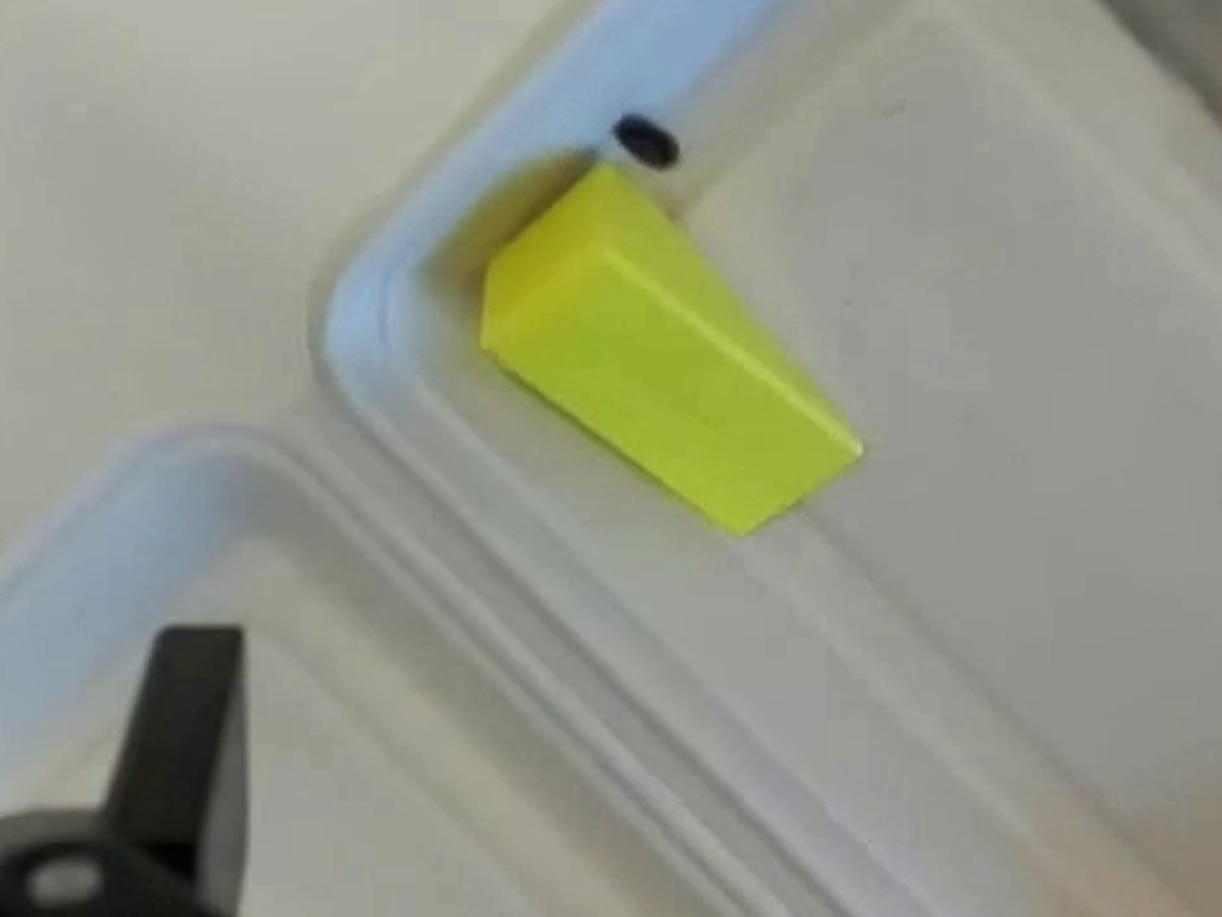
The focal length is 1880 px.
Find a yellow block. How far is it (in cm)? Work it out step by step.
Location: (619, 330)
Opposite edges: (529, 227), (777, 511)
Size in pixels = sqrt((777 - 529)^2 + (511 - 227)^2) = 377 px
Real size: about 6.4 cm
Depth = focal length * real size / size in pixels = 1880 * 6.4 / 377 = 31.9 cm
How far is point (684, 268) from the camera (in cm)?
30.0
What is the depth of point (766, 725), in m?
0.322
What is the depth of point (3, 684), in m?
0.341
